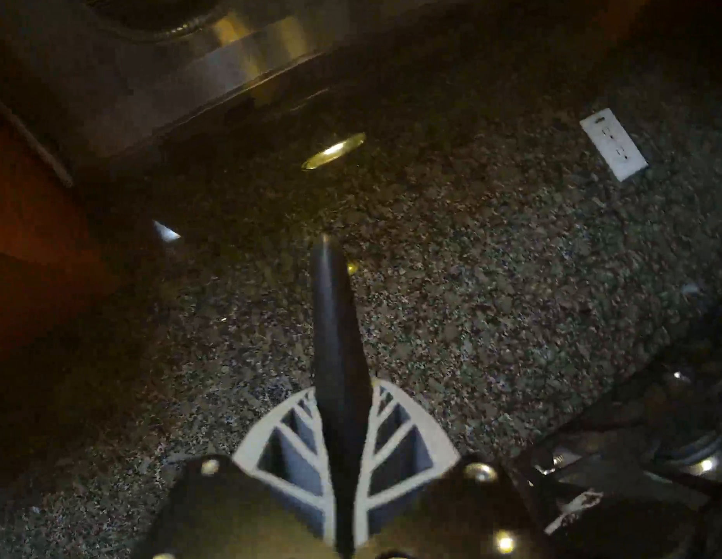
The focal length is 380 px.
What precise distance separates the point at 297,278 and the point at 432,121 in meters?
0.303

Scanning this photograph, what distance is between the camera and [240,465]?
0.252 ft

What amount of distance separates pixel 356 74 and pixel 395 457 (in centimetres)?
57.6

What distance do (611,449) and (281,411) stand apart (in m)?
0.372

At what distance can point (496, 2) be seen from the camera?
574mm

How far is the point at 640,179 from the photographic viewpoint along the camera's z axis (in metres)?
0.549

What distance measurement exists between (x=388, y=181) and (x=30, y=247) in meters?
0.440

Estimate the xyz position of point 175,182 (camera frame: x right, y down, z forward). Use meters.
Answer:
(-0.266, -0.141, 0.518)

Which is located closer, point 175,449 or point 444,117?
point 175,449

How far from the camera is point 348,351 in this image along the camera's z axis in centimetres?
10.9

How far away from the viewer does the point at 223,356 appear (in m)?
0.481

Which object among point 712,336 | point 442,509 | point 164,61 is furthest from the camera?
point 164,61

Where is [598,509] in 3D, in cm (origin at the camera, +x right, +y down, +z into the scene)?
(8.5, 8.1, 11.9)

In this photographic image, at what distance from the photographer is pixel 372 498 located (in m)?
0.071

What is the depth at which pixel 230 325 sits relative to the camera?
19.22 inches

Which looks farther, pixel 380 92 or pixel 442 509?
pixel 380 92

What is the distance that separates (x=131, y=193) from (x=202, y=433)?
1.161 feet

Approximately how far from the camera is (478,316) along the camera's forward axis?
1.652 feet

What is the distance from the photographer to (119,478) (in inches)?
17.56

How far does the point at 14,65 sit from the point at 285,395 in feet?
1.653

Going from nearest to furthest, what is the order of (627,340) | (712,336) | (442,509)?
(442,509)
(712,336)
(627,340)

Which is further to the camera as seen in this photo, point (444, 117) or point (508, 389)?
point (444, 117)

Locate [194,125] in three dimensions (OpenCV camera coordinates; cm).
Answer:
(-23.0, -21.7, 50.2)
